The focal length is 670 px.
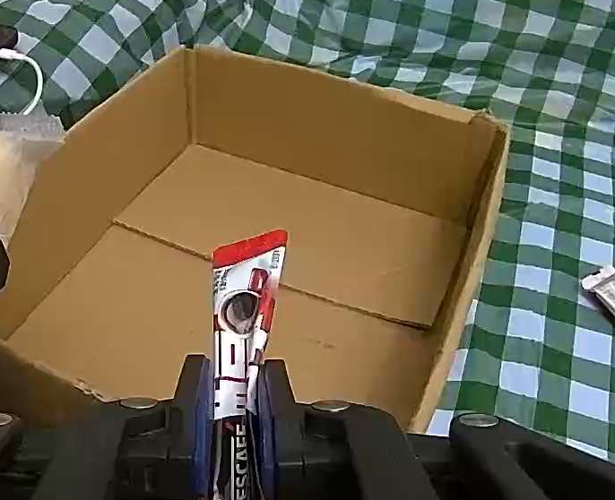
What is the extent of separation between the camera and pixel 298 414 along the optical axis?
0.343 ft

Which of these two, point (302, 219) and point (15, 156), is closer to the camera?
point (15, 156)

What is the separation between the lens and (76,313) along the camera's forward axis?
44.9 cm

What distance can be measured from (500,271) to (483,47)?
1.044ft

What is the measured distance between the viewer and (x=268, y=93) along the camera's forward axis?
1.817ft

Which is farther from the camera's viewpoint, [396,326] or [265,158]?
[265,158]

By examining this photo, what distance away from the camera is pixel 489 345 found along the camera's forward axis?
1.615 ft

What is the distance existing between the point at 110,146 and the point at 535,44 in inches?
19.77

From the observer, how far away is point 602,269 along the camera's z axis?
542mm

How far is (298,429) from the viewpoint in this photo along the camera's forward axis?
0.327 ft

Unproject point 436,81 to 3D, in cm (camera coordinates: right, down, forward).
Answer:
(15.3, -19.5, 75.8)

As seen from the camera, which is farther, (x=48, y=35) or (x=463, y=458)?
(x=48, y=35)

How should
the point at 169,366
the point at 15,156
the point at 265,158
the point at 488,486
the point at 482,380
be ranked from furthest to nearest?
the point at 265,158, the point at 482,380, the point at 169,366, the point at 15,156, the point at 488,486

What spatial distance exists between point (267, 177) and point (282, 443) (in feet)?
1.635

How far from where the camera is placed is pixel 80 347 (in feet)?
1.403

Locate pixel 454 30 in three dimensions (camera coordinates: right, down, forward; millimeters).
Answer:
(176, -256, 748)

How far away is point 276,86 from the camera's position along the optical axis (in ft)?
1.792

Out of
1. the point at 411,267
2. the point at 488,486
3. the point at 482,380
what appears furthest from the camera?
the point at 411,267

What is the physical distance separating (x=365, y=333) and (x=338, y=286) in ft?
0.157

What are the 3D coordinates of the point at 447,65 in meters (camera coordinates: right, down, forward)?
(0.169, -0.215, 0.762)

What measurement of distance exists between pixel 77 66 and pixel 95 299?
0.701ft

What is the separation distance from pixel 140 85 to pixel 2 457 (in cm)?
46.2

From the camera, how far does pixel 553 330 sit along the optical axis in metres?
0.505
